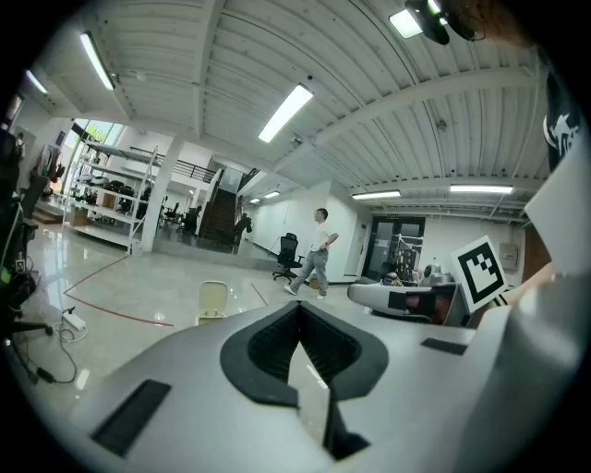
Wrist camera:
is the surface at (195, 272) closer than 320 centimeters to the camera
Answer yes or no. Yes.
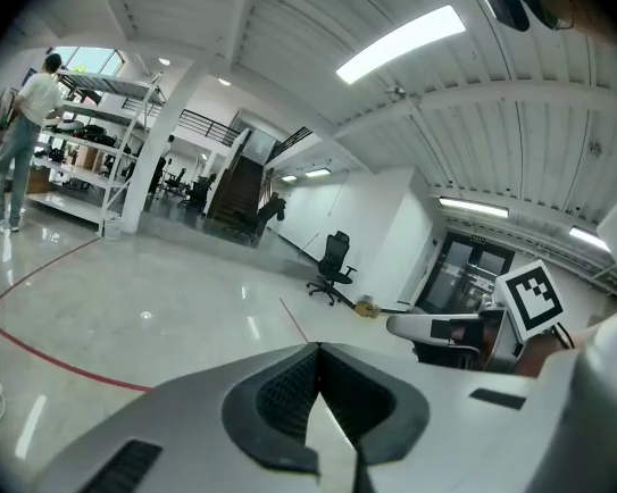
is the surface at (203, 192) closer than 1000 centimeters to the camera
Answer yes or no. Yes.
